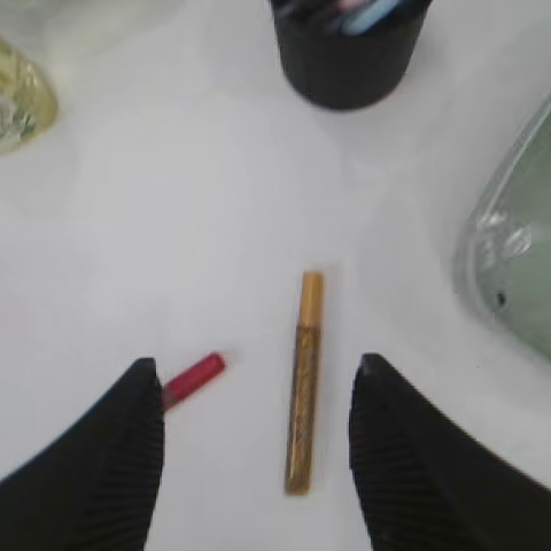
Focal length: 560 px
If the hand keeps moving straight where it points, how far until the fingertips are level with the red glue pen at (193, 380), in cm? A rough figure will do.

That'd be 17 cm.

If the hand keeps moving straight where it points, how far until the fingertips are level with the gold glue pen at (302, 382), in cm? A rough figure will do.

That'd be 16 cm.

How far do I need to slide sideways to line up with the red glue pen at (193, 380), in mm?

About 32 mm left, I think.

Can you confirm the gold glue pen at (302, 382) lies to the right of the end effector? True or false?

True.

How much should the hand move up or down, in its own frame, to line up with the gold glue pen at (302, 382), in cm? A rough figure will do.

Move 12 cm down.

